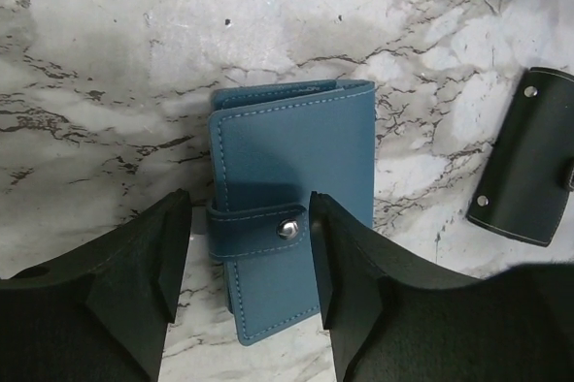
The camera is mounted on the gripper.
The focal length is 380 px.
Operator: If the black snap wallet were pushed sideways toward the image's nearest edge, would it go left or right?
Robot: right
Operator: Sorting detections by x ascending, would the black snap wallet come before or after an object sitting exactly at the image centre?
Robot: after
